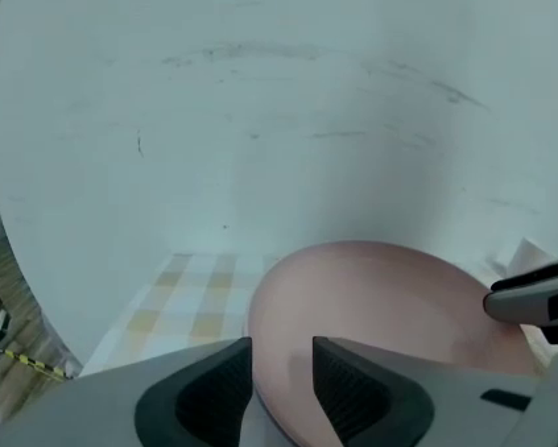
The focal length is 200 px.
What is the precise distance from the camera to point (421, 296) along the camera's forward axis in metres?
0.161

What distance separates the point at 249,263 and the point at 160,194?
0.534 ft

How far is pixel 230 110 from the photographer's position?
0.749 feet

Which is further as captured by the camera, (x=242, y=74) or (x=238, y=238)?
(x=238, y=238)

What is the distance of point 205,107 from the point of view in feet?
0.739

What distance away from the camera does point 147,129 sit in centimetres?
22.9

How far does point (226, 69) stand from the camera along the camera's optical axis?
21.0cm

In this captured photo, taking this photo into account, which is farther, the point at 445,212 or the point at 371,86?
the point at 445,212

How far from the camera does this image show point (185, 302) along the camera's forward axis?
196mm

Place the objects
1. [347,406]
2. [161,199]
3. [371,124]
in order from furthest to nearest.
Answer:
[161,199]
[371,124]
[347,406]

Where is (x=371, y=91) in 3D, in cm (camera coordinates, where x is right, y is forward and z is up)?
(11.7, 22.1, 17.3)

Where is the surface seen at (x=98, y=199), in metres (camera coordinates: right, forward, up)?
(-0.290, 0.256, 0.045)

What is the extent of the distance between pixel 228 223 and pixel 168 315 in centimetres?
14.5

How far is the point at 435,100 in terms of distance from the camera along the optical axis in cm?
22.0

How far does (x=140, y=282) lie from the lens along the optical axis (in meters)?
0.309

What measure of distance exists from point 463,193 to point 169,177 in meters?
0.463

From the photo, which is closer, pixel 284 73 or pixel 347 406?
pixel 347 406

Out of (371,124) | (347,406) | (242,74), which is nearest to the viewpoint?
(347,406)

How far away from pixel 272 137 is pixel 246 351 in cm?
23.2

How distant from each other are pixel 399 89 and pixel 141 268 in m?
0.480

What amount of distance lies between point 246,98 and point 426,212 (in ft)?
1.024

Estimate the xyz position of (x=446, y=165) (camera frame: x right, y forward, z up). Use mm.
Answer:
(259, 251, 96)

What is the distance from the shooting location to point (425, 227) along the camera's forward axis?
28.5cm
